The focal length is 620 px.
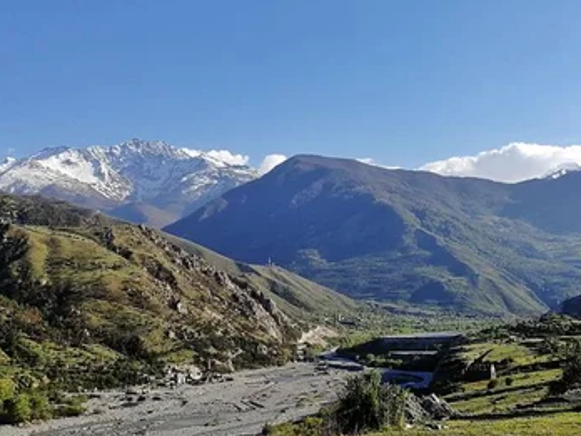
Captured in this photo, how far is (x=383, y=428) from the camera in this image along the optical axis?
34.2 metres

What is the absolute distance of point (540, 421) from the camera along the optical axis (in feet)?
108

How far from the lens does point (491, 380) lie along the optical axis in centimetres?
7770

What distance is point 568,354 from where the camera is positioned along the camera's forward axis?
58046mm

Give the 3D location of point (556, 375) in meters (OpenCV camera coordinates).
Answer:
(29.07, 17.23, 68.57)

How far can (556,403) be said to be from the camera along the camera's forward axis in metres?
46.4

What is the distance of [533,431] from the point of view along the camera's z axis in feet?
93.0

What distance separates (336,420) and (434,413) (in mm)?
15105

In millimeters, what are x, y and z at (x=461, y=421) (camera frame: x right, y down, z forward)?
(11184, 13388, 40816)

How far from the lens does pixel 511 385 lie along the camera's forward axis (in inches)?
2675

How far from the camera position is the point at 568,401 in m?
46.4

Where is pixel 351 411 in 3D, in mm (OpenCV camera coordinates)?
(3552, 11407, 36352)

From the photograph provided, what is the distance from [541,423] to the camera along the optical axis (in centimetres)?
3177
